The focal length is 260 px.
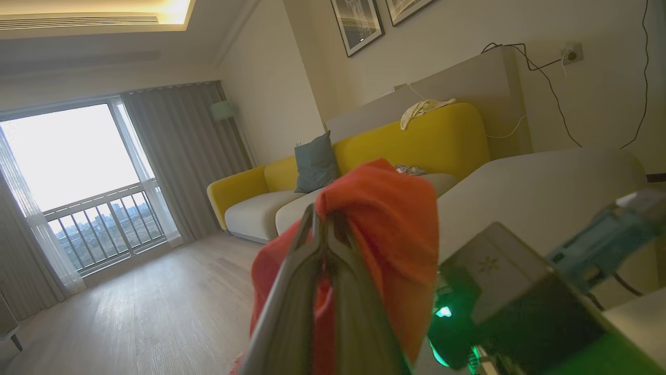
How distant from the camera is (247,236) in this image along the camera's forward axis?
7.565 ft

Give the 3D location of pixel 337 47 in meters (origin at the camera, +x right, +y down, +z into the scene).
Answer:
(0.065, -1.225, 2.327)

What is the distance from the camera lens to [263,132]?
10.541 feet

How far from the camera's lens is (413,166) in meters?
1.389

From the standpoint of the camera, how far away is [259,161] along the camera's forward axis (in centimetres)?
352.5

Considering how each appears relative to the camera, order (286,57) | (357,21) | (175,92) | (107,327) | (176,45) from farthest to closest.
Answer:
(175,92) → (176,45) → (286,57) → (357,21) → (107,327)

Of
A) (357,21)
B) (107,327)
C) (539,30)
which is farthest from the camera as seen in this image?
(357,21)

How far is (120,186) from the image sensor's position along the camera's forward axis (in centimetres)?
301.6

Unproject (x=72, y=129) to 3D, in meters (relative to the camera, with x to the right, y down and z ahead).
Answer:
(-2.906, -0.576, 2.760)

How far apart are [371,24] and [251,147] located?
7.411 ft

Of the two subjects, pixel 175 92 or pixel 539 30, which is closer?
pixel 539 30

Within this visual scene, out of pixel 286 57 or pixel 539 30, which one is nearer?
pixel 539 30

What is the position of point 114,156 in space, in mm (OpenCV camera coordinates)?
(-2590, -294, 2998)

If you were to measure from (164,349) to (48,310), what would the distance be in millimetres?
2271

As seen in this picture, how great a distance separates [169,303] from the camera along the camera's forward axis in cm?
167.5

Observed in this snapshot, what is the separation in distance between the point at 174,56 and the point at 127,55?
18.69 inches

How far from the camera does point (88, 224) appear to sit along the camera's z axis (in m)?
2.785

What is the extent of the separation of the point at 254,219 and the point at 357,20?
1.844m

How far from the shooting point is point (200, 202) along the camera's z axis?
3.352 meters

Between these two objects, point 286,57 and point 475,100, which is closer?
point 475,100

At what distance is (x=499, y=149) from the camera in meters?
1.342

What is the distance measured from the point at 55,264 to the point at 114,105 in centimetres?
185.8

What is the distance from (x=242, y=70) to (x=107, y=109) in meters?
1.691
